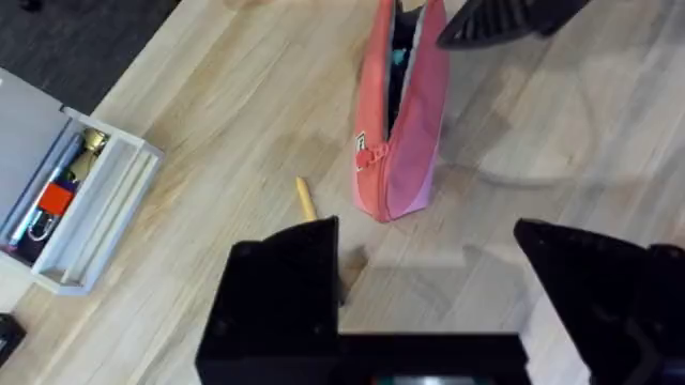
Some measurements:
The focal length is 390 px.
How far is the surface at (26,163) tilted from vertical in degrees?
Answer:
About 4 deg.
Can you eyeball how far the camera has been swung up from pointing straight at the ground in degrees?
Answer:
About 18 deg.
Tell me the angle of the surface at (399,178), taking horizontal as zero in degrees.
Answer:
About 65 deg.
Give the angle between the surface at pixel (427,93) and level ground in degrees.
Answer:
About 45 deg.
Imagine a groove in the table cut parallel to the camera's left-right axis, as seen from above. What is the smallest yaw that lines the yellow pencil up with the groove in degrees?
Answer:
About 72 deg.
